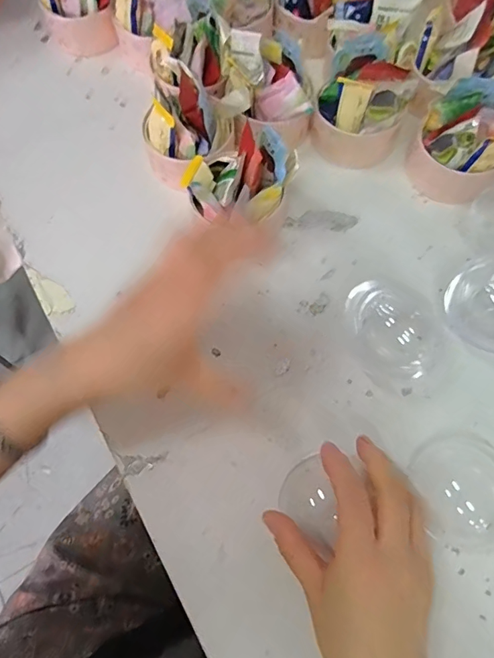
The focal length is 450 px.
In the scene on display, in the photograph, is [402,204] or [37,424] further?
[402,204]

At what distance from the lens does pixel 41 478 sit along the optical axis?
1032 millimetres

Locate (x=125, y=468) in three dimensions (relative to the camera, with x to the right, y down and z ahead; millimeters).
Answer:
(-94, 108, 348)

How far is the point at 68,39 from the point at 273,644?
0.591m

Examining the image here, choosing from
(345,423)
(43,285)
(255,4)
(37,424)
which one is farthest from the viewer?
(255,4)

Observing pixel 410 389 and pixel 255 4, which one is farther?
pixel 255 4

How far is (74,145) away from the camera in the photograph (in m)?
0.464

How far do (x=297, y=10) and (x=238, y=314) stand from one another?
332mm

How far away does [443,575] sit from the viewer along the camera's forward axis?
31.7 cm

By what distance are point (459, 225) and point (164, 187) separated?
28.1 cm

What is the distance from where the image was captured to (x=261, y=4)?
46.8cm

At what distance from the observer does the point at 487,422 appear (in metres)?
0.352

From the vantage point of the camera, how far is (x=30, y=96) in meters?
0.485

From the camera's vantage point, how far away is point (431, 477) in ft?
1.094

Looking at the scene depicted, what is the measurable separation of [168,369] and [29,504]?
90.9 cm

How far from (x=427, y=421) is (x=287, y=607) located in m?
0.173

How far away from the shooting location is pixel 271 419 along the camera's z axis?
359 mm

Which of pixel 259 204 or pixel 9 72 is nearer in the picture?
pixel 259 204

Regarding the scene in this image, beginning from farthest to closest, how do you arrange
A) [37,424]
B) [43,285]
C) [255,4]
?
1. [255,4]
2. [43,285]
3. [37,424]

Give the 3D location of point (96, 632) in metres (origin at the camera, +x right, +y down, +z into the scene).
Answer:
(-0.143, 0.289, 0.427)

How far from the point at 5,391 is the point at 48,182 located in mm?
238

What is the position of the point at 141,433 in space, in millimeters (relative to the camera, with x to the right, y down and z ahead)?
(-83, 83, 357)

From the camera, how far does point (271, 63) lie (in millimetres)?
416
